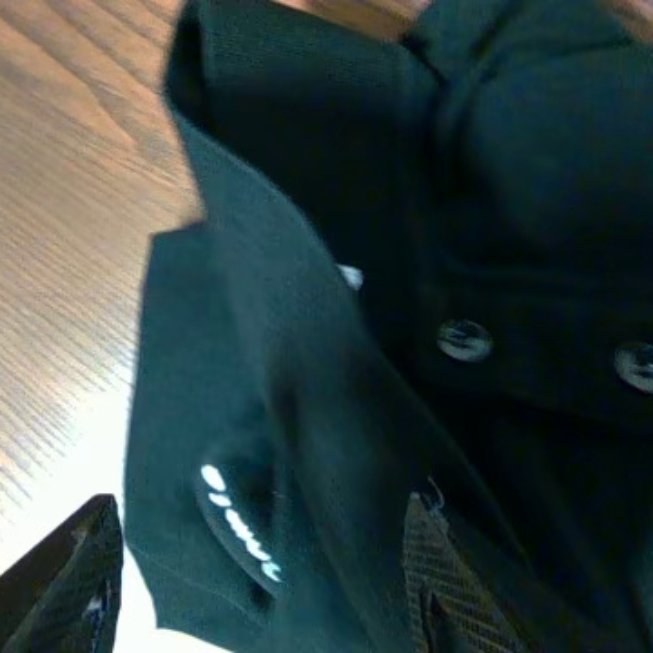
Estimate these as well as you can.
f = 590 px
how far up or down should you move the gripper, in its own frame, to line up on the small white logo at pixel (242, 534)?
down by 0.071 m
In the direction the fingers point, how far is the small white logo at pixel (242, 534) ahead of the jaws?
0.074 m
